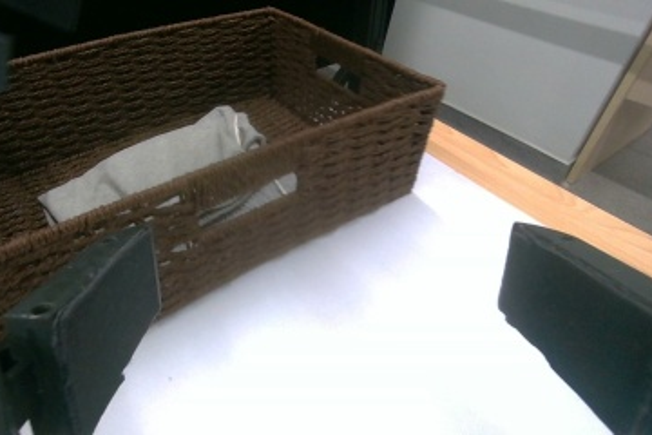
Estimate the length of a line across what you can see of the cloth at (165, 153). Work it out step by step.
True size ≈ 22.1 cm
Opposite edges: (40, 202), (248, 122)
Apparent size = sqrt((248 - 40)^2 + (202 - 122)^2) = 223 px
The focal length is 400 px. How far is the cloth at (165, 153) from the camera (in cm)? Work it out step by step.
Distance = focal length * true size / apparent size = 400 * 22.1 / 223 = 39.6 cm
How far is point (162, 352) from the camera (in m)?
0.29
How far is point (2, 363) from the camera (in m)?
0.06
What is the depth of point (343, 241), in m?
0.36
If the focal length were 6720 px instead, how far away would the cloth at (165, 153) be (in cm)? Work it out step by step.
Distance = focal length * true size / apparent size = 6720 * 22.1 / 223 = 666.0 cm
